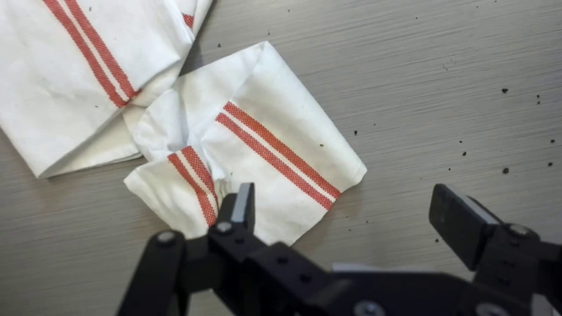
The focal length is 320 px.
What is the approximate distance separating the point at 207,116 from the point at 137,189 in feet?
0.300

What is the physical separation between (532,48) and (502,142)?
86 mm

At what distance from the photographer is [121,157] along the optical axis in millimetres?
316

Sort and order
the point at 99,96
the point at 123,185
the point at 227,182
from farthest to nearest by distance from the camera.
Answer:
the point at 123,185 > the point at 99,96 > the point at 227,182

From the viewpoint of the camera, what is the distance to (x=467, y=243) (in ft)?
0.433

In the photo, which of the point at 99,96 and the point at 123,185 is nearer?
the point at 99,96

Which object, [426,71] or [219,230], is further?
[426,71]

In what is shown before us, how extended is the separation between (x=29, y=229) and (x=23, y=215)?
0.017 m

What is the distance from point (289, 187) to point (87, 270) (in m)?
0.250

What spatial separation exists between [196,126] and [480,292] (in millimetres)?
249

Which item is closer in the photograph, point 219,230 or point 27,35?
point 219,230

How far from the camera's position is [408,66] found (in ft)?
0.956

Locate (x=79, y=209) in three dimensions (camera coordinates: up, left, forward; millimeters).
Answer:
(-53, 213, 340)

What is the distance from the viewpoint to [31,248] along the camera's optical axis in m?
0.354

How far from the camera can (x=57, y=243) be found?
35.1 centimetres

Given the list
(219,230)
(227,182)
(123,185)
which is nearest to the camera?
(219,230)

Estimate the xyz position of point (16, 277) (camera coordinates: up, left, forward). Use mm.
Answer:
(-134, 299, 364)

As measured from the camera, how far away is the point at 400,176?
0.317 metres

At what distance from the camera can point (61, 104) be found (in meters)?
0.291

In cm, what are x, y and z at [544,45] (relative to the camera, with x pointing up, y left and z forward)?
(9.9, -23.1, 28.3)

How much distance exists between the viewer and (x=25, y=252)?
355 millimetres

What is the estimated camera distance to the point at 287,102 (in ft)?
0.889

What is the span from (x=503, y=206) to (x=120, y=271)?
40.8 cm
